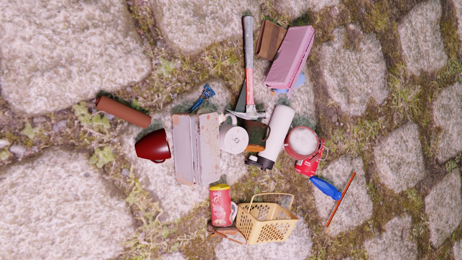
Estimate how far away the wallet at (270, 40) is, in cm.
109.6
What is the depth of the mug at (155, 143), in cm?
93.3
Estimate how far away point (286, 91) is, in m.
1.108
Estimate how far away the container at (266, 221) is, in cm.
110.7
